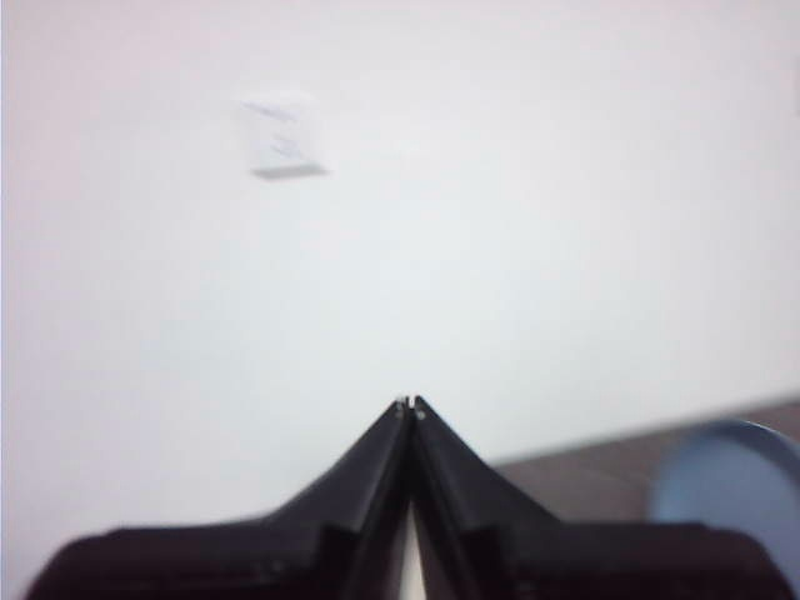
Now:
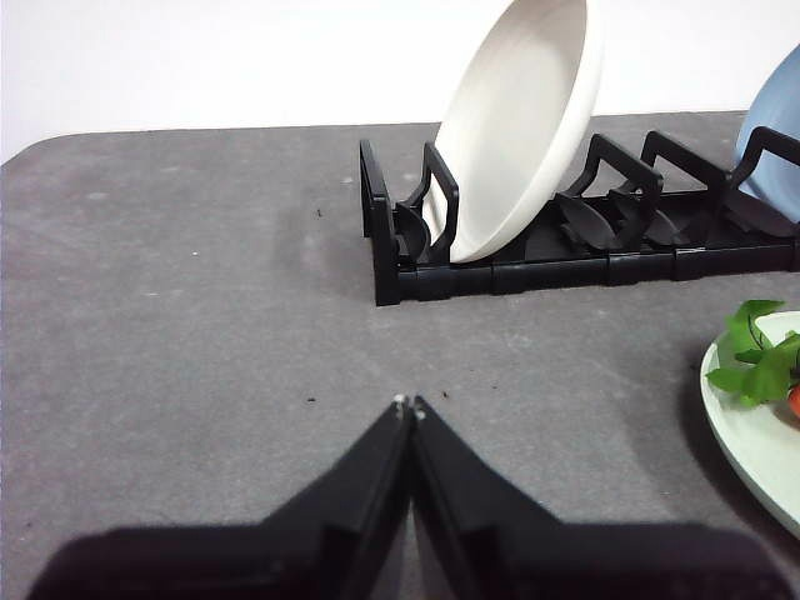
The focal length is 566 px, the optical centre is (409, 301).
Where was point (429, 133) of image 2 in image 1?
hidden
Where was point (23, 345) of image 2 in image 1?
out of view
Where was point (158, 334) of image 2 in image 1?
out of view
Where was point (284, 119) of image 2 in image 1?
[263, 507]
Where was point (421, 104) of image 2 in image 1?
hidden
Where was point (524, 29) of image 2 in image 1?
hidden
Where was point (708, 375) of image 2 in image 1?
out of view
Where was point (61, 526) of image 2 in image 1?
out of view
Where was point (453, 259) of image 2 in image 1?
out of view
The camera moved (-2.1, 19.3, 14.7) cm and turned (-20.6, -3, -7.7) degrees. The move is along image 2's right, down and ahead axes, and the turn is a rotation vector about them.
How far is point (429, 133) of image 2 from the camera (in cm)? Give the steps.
Same point in image 1: hidden, so can't triangulate
Depth by eye ≈ 70.6 cm
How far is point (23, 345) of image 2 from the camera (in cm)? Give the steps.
Same point in image 1: out of view, so can't triangulate
Depth by eye ≈ 34.1 cm
